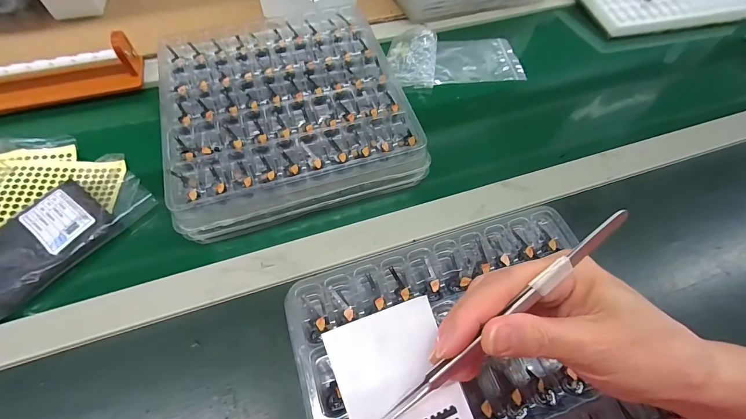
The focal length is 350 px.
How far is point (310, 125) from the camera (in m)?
0.372
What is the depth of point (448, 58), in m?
0.502
